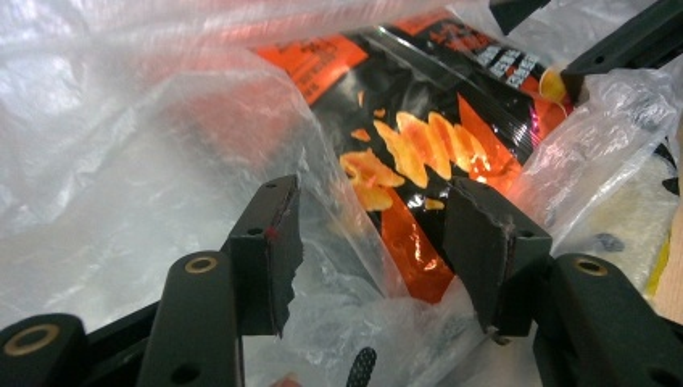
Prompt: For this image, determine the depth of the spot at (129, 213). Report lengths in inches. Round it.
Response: 6 in

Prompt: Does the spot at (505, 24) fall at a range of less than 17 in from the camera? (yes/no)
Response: yes

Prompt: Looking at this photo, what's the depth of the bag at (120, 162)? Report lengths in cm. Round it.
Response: 17 cm

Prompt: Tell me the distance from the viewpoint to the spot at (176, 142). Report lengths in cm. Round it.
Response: 17 cm

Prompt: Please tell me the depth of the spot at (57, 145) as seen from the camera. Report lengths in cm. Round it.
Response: 17 cm

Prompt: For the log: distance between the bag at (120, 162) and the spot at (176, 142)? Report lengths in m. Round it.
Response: 0.03 m

